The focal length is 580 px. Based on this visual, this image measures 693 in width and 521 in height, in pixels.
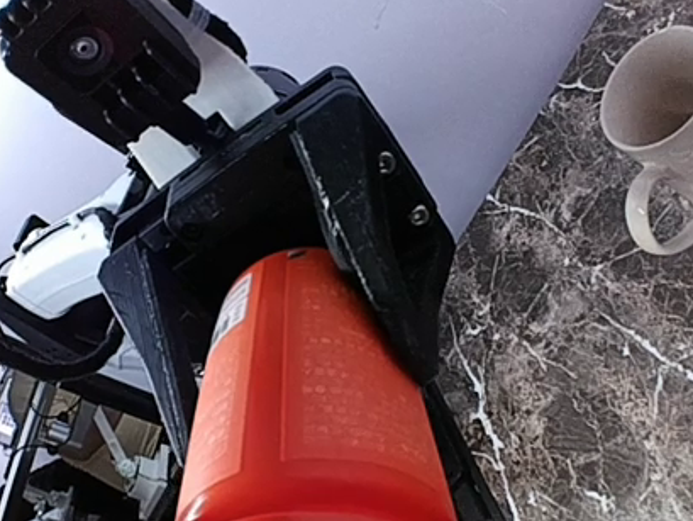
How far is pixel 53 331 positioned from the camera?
0.44 metres

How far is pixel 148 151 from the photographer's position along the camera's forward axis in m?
0.18

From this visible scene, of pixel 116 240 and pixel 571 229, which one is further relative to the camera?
pixel 571 229

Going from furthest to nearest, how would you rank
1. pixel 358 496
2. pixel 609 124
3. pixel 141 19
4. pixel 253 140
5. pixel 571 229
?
pixel 571 229, pixel 609 124, pixel 253 140, pixel 141 19, pixel 358 496

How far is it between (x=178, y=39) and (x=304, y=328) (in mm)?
84

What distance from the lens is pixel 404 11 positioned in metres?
0.62

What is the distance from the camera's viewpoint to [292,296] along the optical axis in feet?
0.42

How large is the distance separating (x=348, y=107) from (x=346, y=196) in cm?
2.9

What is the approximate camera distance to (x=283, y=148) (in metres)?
0.17

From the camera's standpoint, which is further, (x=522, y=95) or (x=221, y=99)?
(x=522, y=95)

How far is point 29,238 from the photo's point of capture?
1.338ft

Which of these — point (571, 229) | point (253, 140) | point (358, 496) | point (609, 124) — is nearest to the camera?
point (358, 496)

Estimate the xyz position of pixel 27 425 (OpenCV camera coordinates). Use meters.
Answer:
(-0.524, 0.274, 0.834)

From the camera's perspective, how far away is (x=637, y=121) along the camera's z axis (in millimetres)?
343

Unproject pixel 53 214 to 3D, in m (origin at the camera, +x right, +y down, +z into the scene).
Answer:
(-0.356, -0.056, 0.643)

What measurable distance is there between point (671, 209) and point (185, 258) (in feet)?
1.32

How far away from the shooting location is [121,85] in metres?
0.14

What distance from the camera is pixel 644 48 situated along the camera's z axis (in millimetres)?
333

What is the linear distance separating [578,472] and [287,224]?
13.84 inches

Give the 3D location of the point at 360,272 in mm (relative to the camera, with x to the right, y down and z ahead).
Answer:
(3, 3, 130)

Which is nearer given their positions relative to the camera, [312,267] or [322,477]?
[322,477]

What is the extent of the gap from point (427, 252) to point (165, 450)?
53.95 inches
